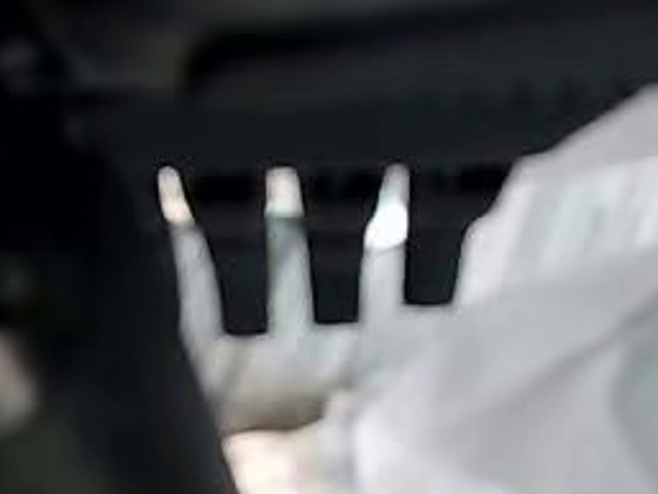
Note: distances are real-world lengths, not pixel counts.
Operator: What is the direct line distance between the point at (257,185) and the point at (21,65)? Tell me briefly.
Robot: About 3.9cm, straight-line.
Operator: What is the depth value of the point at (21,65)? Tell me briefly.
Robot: I'd estimate 6.2cm.
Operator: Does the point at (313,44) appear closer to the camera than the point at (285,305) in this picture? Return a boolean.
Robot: True
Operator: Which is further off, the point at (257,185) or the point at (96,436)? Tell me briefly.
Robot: Farther: the point at (257,185)
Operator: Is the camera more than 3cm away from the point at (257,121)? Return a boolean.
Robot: True
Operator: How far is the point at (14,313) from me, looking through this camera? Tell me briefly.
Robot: 6.3cm from the camera.
